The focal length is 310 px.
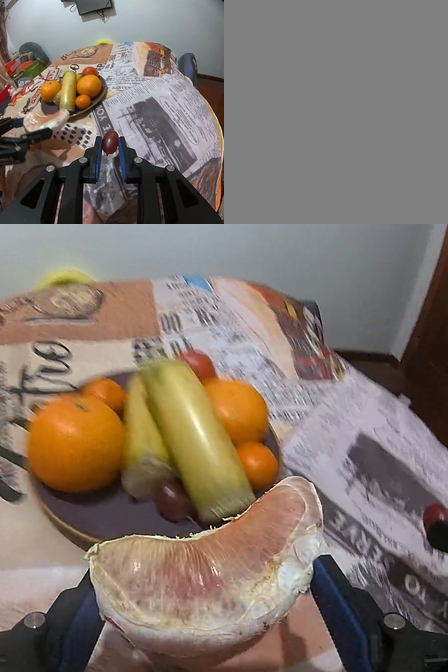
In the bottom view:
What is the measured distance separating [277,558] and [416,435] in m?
0.315

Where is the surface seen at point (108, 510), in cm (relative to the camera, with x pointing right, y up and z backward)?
(-7.3, -3.9, -18.2)

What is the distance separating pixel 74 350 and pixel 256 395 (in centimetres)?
27.3

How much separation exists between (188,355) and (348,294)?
1.670m

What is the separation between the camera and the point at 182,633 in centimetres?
7.8

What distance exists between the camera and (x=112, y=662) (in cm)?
12.1

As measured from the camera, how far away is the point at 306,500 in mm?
132

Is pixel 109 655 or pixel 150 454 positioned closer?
pixel 109 655

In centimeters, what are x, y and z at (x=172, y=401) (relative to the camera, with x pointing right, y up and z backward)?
(-3.2, 2.9, -18.5)

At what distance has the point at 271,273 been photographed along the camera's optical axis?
128.6 cm

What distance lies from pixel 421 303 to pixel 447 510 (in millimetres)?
2128

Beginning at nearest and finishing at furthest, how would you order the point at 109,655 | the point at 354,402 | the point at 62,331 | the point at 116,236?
the point at 109,655
the point at 354,402
the point at 62,331
the point at 116,236

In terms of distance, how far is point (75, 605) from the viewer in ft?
0.248

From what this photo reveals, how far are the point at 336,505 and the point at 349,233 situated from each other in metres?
1.643

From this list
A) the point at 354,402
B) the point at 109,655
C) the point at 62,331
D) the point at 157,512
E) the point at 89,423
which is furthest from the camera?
the point at 62,331

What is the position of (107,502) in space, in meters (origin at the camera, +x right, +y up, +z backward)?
(-0.076, -0.034, -0.187)

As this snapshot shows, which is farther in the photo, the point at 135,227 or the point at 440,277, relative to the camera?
the point at 440,277

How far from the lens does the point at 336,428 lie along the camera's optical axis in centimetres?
29.2

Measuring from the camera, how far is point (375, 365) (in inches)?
74.91

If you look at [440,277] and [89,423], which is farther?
[440,277]

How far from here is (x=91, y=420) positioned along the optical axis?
16.8 cm

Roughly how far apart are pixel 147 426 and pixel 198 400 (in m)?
0.038

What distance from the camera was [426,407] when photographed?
1653mm
